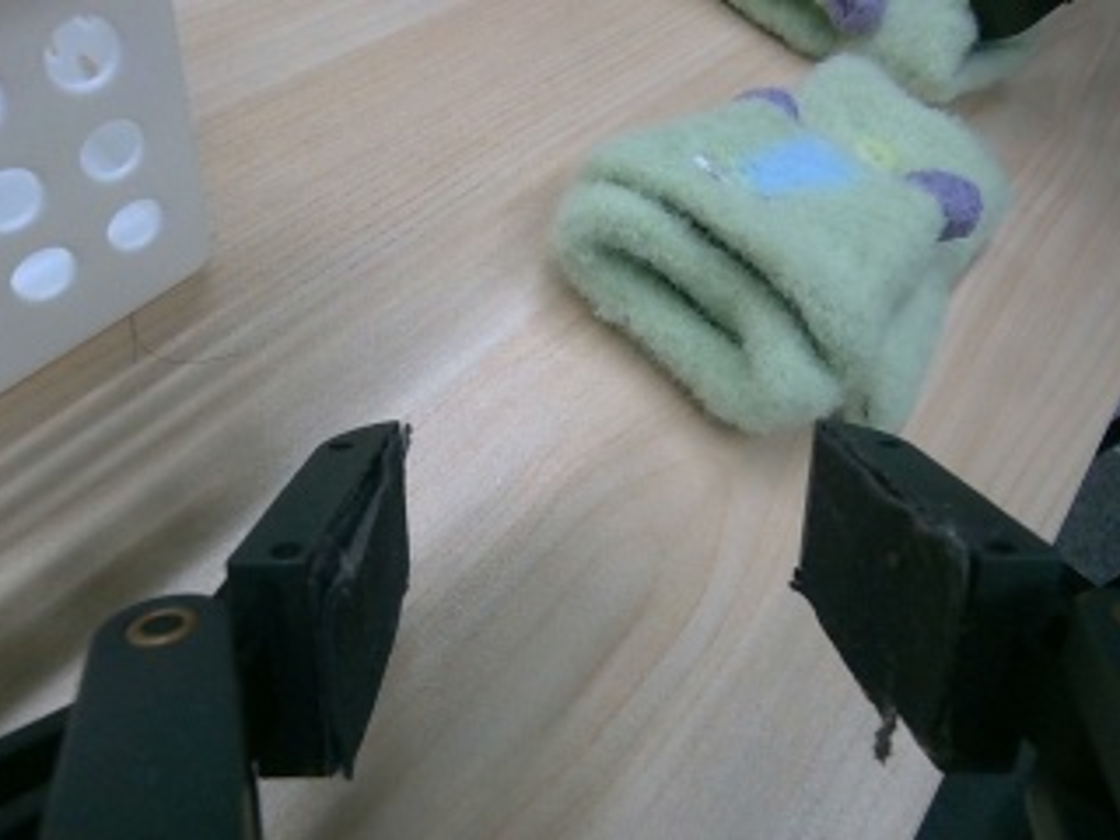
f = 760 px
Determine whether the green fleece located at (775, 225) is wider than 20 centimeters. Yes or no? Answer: No
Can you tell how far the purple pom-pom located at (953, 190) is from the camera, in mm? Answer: Around 161 millimeters
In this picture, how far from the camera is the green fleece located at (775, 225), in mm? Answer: Around 141 millimeters
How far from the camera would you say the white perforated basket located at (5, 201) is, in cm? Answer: Around 9.6 centimeters
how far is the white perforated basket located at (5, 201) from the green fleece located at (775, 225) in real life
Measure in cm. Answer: Around 12.1 centimeters
